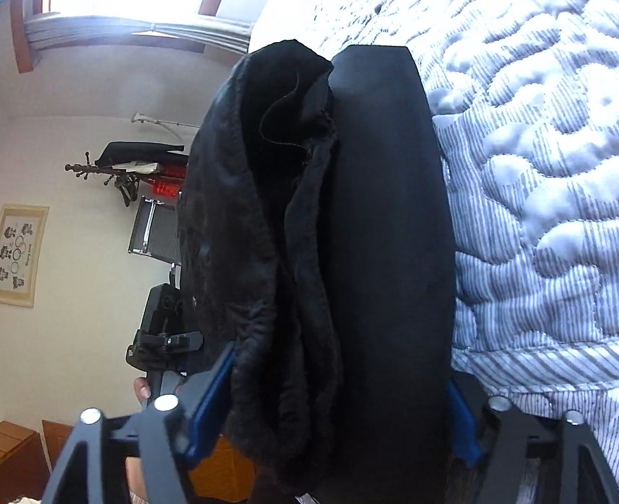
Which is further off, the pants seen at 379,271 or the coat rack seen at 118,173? My answer is the coat rack.
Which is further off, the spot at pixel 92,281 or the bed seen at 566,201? My answer is the spot at pixel 92,281.
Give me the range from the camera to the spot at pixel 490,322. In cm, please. Close to 8.7cm.
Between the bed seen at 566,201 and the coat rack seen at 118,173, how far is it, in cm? That's roughly 255.1cm.
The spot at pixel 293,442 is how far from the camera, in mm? It's 91mm away.
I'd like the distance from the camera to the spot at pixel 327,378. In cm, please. Maybe 9.6cm.
